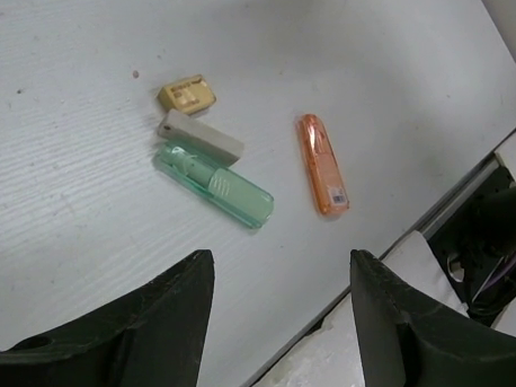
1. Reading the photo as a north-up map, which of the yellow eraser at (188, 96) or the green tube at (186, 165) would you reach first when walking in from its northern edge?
the yellow eraser
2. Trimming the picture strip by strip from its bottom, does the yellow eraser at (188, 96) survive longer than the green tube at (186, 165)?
yes
